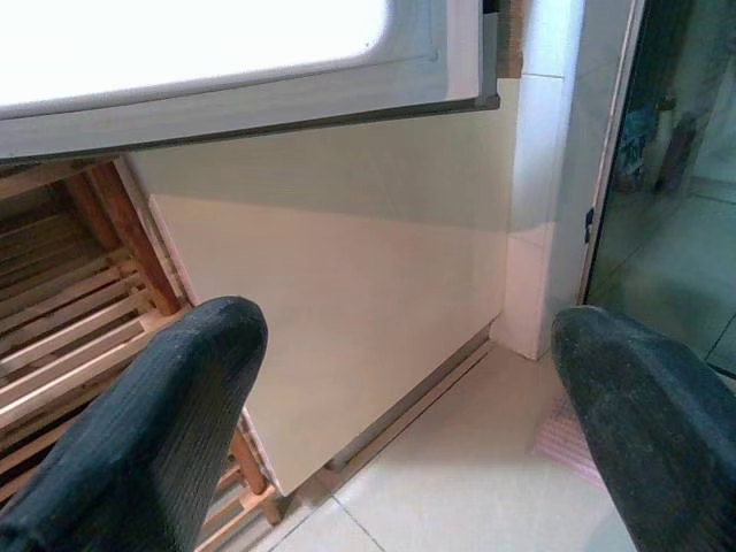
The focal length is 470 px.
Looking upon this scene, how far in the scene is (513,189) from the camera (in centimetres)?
82.6

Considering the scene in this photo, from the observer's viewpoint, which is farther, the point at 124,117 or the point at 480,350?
the point at 480,350

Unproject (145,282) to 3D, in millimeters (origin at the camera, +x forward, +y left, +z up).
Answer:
(497, 242, -6)

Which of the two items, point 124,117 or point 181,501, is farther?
point 124,117

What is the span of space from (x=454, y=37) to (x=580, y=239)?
2.542ft

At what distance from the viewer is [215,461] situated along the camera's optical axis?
0.265 feet

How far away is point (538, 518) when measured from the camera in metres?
0.73

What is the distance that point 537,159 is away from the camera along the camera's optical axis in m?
0.77

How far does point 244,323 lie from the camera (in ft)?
0.29

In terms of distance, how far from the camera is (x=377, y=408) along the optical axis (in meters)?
0.84

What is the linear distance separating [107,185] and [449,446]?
27.14 inches

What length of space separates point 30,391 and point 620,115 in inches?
36.34

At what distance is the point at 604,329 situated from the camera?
0.08 meters

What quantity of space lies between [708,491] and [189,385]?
0.07 meters

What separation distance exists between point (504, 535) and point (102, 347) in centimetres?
63.3

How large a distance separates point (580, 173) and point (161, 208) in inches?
26.60

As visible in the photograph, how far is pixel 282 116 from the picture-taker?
24.0 cm

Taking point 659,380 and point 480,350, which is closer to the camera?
point 659,380

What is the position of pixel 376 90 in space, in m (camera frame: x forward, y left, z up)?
(0.237, -0.002, 0.095)

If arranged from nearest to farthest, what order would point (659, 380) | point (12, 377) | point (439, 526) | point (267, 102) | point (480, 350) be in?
point (659, 380) → point (267, 102) → point (12, 377) → point (439, 526) → point (480, 350)

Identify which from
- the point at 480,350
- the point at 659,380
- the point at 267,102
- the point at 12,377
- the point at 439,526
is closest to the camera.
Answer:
the point at 659,380

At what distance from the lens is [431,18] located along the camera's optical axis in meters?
0.21

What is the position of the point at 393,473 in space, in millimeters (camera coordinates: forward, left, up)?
(822, -38, -347)
